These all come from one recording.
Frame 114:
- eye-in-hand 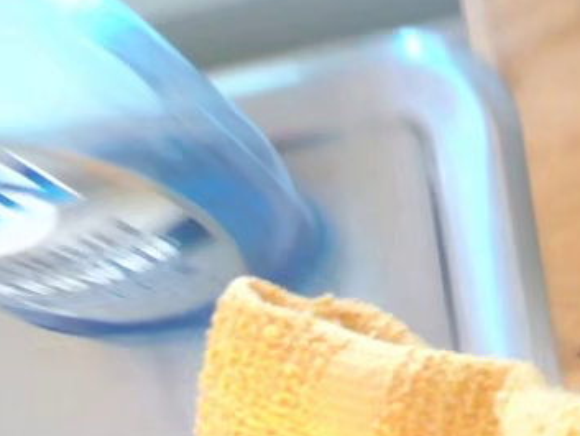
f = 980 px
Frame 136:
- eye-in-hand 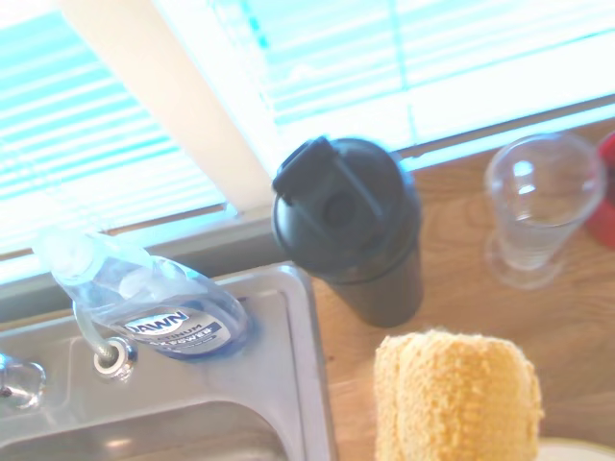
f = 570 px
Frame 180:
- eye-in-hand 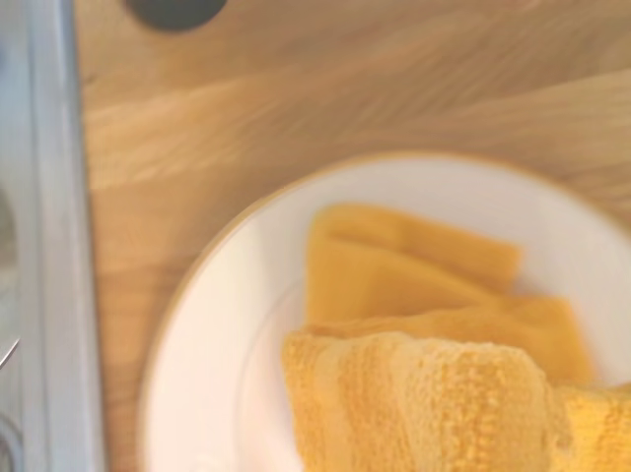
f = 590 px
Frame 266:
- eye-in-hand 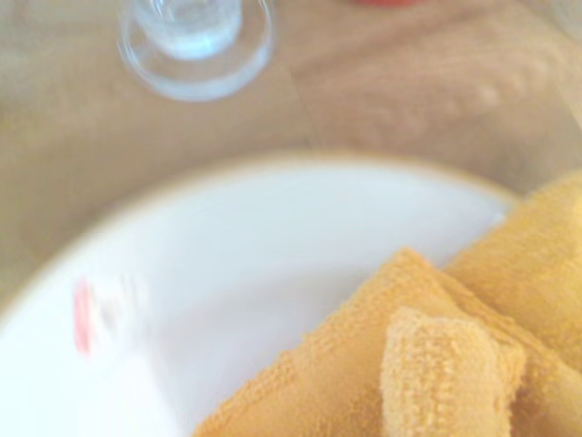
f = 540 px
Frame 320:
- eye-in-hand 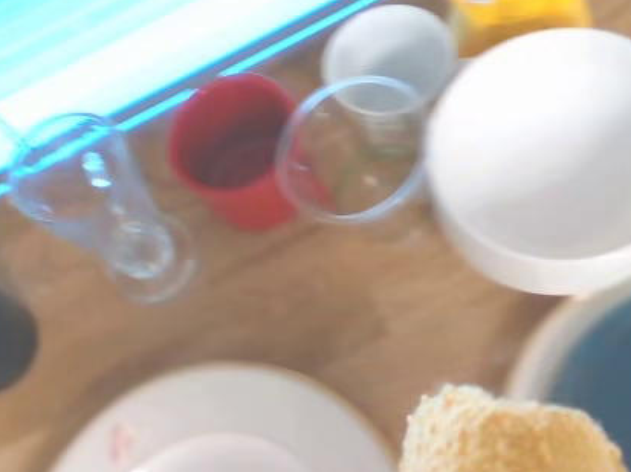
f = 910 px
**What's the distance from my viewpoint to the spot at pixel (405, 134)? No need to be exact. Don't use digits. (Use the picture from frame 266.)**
Twenty-three centimetres

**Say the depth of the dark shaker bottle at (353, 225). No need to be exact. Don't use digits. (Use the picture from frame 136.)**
Thirty-four centimetres

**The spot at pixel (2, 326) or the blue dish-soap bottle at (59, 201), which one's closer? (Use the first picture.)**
The blue dish-soap bottle at (59, 201)

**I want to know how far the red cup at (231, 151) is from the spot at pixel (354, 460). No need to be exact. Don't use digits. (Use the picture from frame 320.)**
Twenty-three centimetres

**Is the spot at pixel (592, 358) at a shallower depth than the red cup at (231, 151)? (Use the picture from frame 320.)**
Yes

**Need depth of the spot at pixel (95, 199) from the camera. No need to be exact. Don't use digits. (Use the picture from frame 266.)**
Twenty-two centimetres

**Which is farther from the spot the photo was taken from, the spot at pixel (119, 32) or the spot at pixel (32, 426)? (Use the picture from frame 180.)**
The spot at pixel (119, 32)

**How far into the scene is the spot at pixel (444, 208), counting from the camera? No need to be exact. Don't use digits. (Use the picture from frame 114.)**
Twenty-nine centimetres

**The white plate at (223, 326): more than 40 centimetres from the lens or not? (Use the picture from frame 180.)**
No

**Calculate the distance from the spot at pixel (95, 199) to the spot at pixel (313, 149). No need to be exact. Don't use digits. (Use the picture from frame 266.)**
Nine centimetres

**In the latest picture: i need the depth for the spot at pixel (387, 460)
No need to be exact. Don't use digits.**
Fifty-seven centimetres

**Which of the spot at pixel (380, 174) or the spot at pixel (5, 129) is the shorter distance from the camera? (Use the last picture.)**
The spot at pixel (380, 174)

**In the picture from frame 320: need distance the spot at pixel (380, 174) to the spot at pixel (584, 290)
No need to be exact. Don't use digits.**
Sixteen centimetres

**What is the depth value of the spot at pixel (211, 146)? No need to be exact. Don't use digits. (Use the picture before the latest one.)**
Twenty-three centimetres

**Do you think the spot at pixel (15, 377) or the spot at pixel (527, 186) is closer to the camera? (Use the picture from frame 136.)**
The spot at pixel (527, 186)

